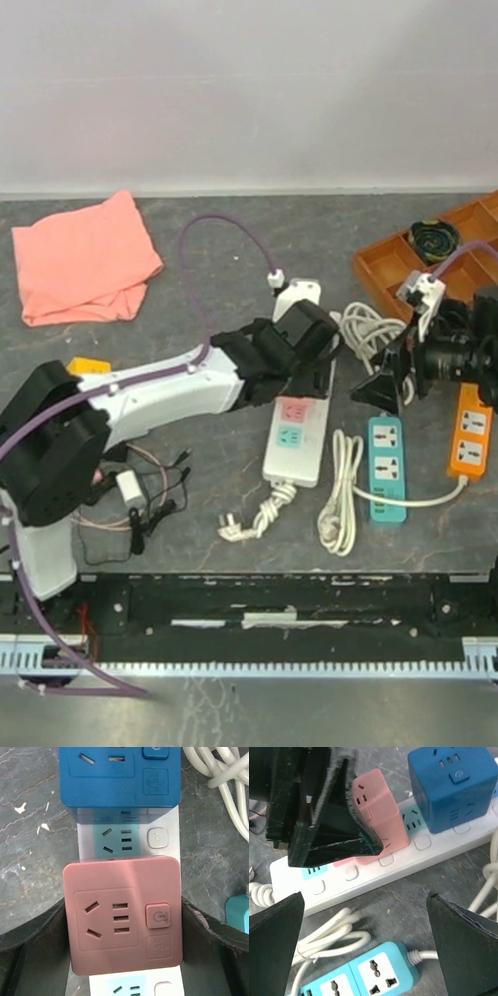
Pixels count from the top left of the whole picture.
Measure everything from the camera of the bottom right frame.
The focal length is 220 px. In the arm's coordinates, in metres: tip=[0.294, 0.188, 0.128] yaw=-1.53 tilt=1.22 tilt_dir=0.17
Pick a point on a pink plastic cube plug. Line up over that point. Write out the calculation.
Pink plastic cube plug: pixel (376, 803)
Spot straight below the gripper: (400, 917)
Error right in the image ≈ 0.003 m
Error up in the image ≈ 0.086 m
Image right, in the arm's axes = (cos(yaw), sin(yaw)) = (cos(-1.53), sin(-1.53)) = (0.041, -0.999)
Image up, in the arm's axes = (-sin(yaw), cos(yaw)) = (0.999, 0.041)
Move = error right × image right + error up × image up = 0.003 × (0.041, -0.999) + 0.086 × (0.999, 0.041) = (0.086, 0.001) m
Target = tip + move = (0.294, 0.188) + (0.086, 0.001) = (0.380, 0.189) m
Length of the move = √(0.086² + 0.001²) = 0.086 m
Lined up before the move (within 0.02 m)? 0.086 ≥ 0.02, so no
